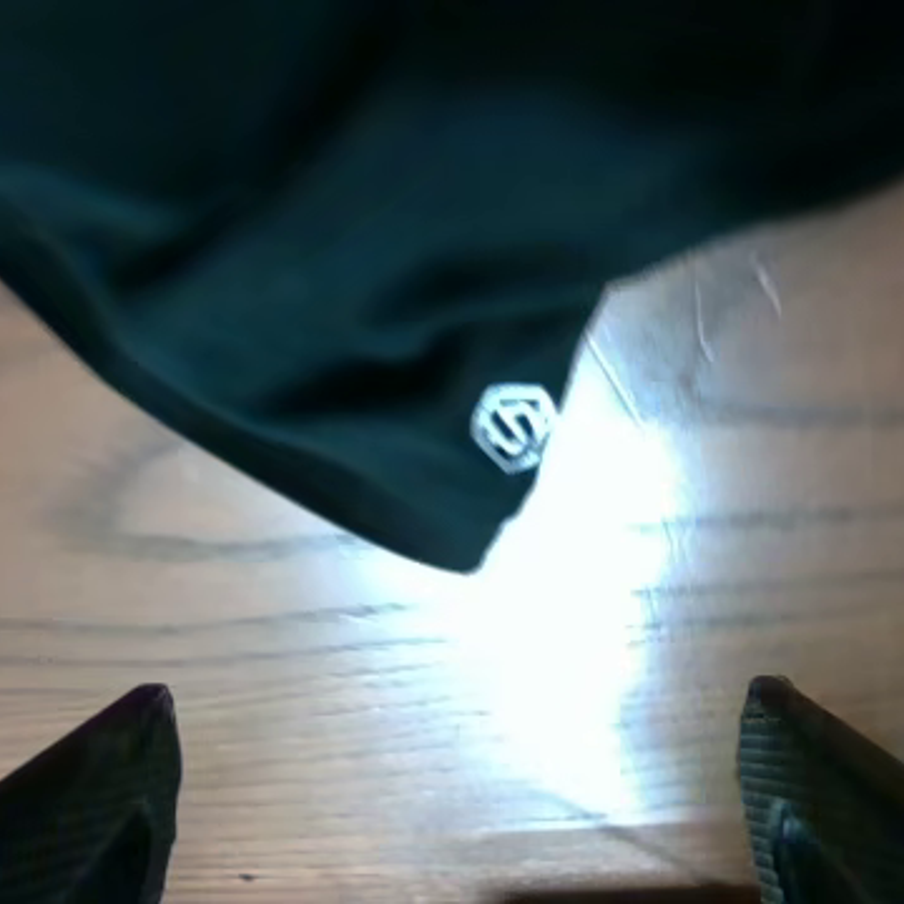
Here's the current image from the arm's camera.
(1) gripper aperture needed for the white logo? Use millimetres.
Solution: 15
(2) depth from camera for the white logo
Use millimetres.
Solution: 157
